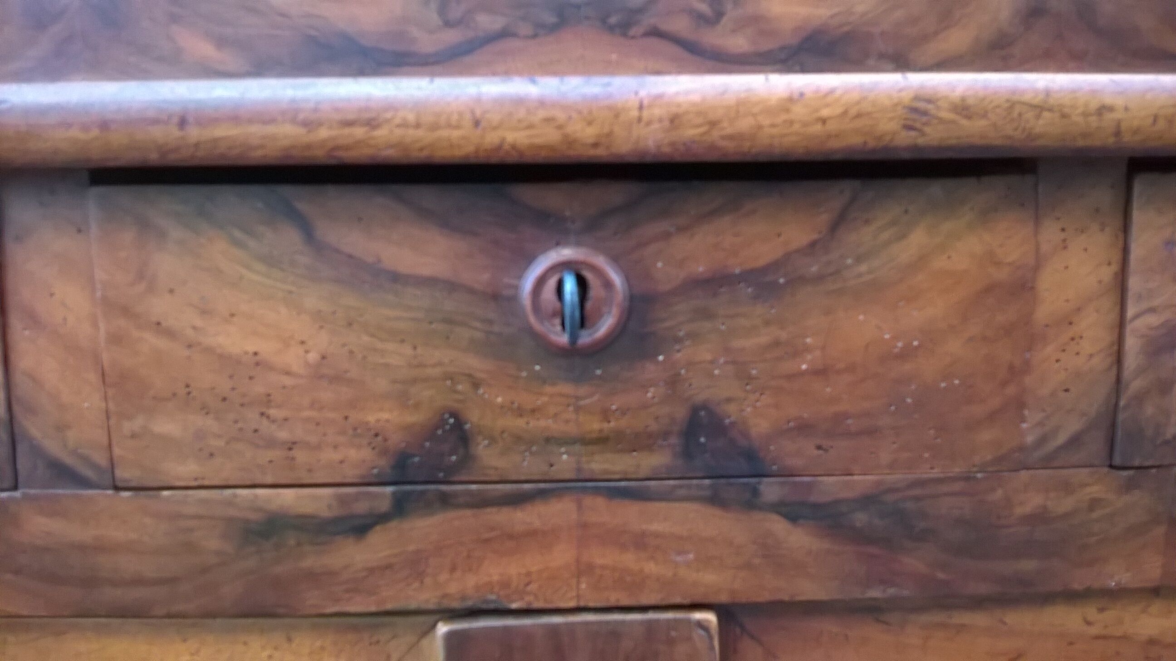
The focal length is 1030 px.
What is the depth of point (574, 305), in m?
0.339
